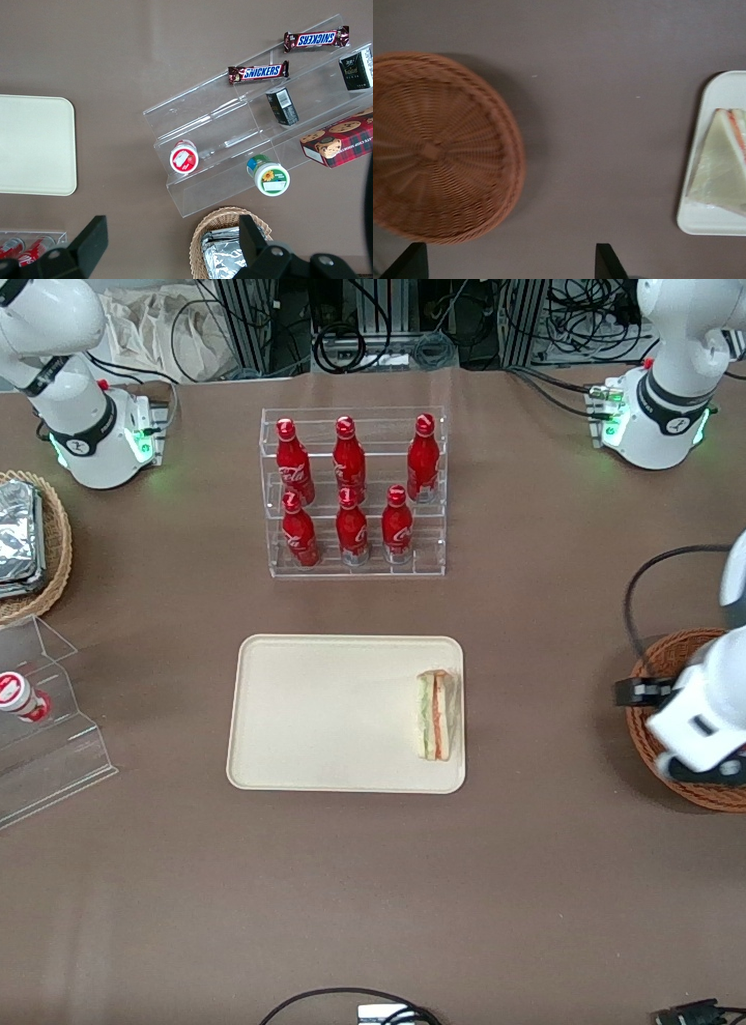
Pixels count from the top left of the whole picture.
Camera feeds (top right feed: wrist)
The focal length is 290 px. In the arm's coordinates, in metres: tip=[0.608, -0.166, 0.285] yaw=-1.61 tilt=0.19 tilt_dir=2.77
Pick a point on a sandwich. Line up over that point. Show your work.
Sandwich: pixel (733, 163)
Where the gripper would land: (537, 126)
Error right in the image ≈ 0.290 m
Error up in the image ≈ -0.051 m
Image right, in the arm's axes = (cos(yaw), sin(yaw)) = (cos(-1.61), sin(-1.61)) = (-0.039, -0.999)
Image up, in the arm's axes = (-sin(yaw), cos(yaw)) = (0.999, -0.039)
Move = error right × image right + error up × image up = 0.290 × (-0.039, -0.999) + (-0.051) × (0.999, -0.039) = (-0.062, -0.288) m
Goal = tip + move = (0.608, -0.166) + (-0.062, -0.288) = (0.546, -0.454) m
Length of the move = √((-0.062)² + (-0.288)²) = 0.295 m
Lined up to begin with (within 0.02 m)? 0.295 ≥ 0.02, so no
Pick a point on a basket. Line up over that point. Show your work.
Basket: pixel (423, 149)
Where the gripper would land: (537, 126)
Error right in the image ≈ -0.176 m
Error up in the image ≈ -0.034 m
Image right, in the arm's axes = (cos(yaw), sin(yaw)) = (cos(-1.61), sin(-1.61)) = (-0.039, -0.999)
Image up, in the arm's axes = (-sin(yaw), cos(yaw)) = (0.999, -0.039)
Move = error right × image right + error up × image up = -0.176 × (-0.039, -0.999) + (-0.034) × (0.999, -0.039) = (-0.027, 0.177) m
Goal = tip + move = (0.608, -0.166) + (-0.027, 0.177) = (0.581, 0.011) m
Length of the move = √((-0.027)² + 0.177²) = 0.179 m
Lined up to begin with (within 0.02 m)? 0.179 ≥ 0.02, so no
